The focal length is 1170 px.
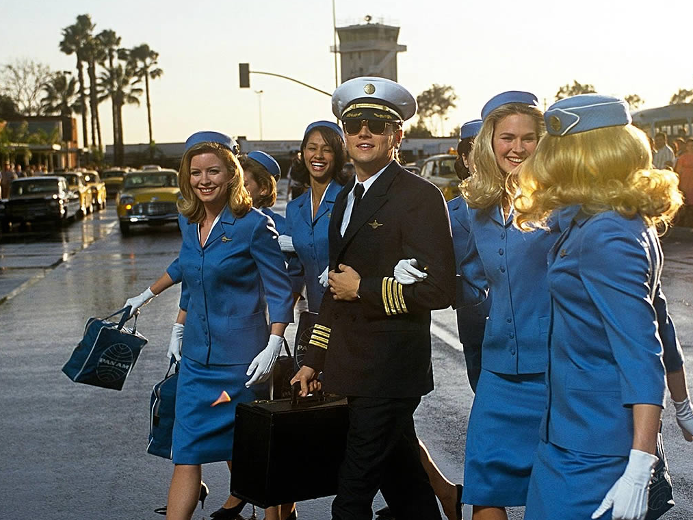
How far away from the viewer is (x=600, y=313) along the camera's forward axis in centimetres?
285

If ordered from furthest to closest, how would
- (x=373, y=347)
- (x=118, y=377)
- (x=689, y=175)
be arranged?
(x=689, y=175) → (x=118, y=377) → (x=373, y=347)

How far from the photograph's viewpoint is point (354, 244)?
162 inches

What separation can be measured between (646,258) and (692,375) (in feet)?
21.0

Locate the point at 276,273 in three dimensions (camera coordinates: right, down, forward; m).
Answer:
(-0.29, 0.06, 4.86)

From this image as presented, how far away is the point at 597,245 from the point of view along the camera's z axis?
9.45 ft

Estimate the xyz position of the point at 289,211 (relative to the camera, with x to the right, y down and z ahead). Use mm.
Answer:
(-303, -257, 6196)

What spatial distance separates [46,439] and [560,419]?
16.6ft

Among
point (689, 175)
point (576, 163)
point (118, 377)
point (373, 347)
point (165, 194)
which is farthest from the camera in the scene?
point (165, 194)

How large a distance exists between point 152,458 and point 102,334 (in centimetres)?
168

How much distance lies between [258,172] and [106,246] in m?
20.2

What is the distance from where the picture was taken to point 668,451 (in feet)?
21.6

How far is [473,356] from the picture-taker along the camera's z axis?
15.2ft

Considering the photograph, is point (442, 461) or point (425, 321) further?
point (442, 461)

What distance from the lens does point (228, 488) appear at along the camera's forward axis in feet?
20.0

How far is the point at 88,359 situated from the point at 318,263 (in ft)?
3.82

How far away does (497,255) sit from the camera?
3.91 metres

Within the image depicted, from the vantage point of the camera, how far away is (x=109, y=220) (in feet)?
133

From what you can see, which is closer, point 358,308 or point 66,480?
point 358,308

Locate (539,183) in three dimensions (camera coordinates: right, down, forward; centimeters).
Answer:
(51, -20, 309)

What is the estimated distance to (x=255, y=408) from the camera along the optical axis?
4282mm

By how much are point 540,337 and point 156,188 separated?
28.9m

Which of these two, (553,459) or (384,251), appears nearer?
(553,459)
